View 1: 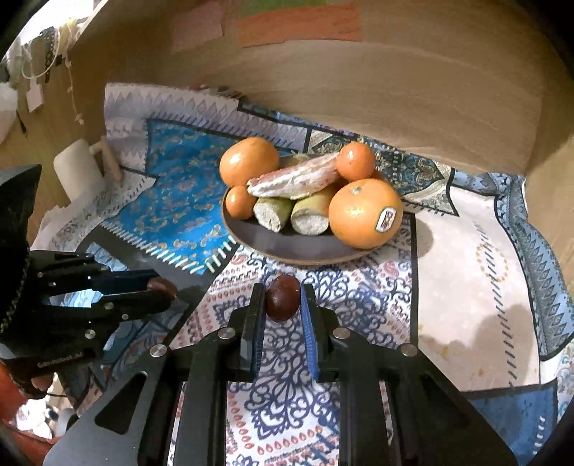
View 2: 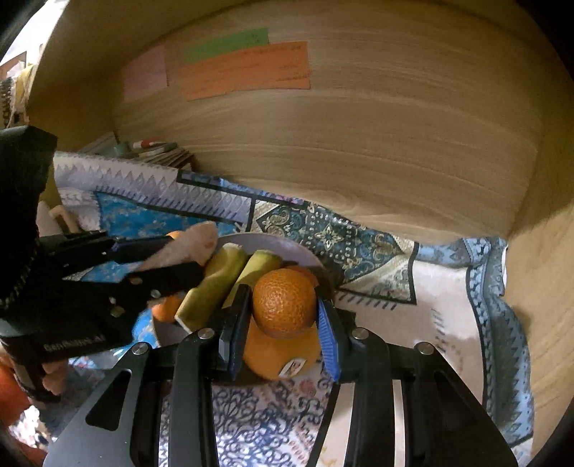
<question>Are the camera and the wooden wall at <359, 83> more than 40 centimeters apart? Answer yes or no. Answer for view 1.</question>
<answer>No</answer>
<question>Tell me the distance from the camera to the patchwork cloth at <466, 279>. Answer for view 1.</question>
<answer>15.3 centimeters</answer>
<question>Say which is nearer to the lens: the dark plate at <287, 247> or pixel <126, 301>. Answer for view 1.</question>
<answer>Pixel <126, 301></answer>
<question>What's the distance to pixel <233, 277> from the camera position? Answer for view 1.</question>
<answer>18.7 centimeters</answer>
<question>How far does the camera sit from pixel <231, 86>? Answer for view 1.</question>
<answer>34.2 centimeters</answer>
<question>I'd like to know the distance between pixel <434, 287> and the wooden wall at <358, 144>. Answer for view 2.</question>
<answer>20.5 centimeters</answer>
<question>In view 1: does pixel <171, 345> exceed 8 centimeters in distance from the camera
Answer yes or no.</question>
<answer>Yes</answer>
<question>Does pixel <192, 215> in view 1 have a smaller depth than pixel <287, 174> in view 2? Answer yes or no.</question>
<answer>Yes</answer>
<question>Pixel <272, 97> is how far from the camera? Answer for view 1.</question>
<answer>33.2 centimeters</answer>
